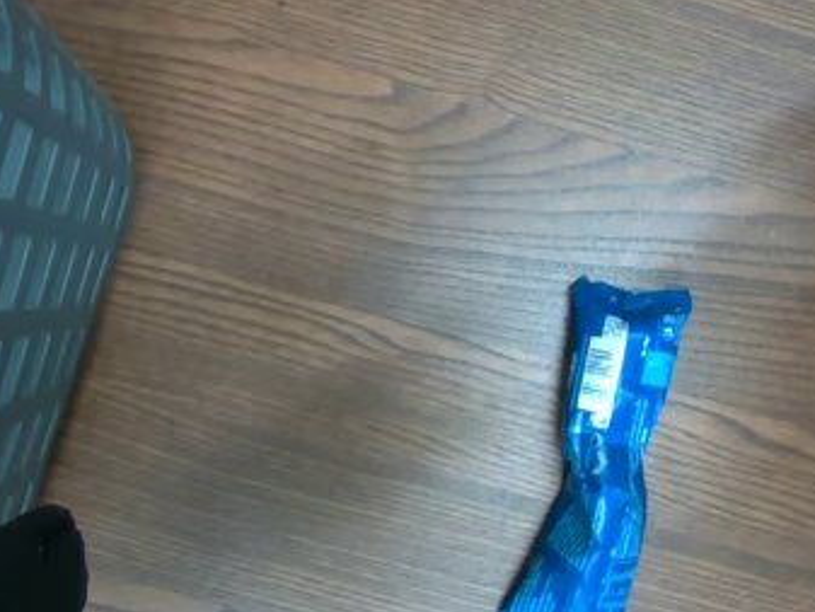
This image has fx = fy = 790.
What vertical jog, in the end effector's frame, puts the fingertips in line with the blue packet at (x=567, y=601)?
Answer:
down 23.8 cm
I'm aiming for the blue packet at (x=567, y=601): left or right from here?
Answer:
right
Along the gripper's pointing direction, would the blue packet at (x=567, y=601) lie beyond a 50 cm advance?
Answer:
no
